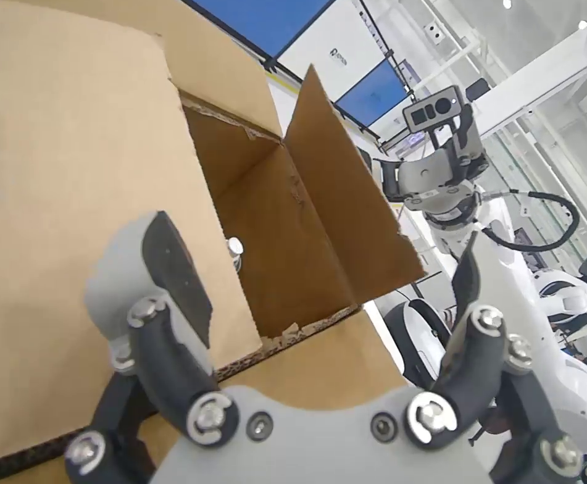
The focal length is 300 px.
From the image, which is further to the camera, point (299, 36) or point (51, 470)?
point (299, 36)

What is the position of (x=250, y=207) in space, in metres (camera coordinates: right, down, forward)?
(-0.057, -0.047, 0.407)

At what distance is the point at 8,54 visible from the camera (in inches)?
5.54

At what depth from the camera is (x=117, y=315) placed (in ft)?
0.272

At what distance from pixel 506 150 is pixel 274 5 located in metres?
6.175

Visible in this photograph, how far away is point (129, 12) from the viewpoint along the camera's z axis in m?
0.236

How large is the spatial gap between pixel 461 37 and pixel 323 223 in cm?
701.6

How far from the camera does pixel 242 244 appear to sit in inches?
16.26

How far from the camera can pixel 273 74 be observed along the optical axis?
306.2 centimetres

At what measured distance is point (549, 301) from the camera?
139.7 centimetres

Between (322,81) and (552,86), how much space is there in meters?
3.986

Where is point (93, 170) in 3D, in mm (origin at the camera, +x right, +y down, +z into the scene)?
(-100, -36, 151)

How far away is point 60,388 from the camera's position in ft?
0.369

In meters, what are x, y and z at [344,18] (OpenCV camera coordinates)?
(0.507, -2.286, 2.770)

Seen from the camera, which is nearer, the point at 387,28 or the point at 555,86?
the point at 555,86

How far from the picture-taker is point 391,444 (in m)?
0.057

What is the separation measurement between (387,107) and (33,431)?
5.162m

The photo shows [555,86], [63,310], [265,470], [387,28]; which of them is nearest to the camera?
[265,470]

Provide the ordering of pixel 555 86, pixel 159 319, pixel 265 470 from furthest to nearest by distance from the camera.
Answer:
pixel 555 86 > pixel 159 319 > pixel 265 470

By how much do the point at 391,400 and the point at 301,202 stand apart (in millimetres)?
307

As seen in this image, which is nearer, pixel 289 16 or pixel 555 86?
pixel 289 16

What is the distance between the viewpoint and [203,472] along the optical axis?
2.19 inches

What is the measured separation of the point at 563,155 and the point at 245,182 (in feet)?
25.641
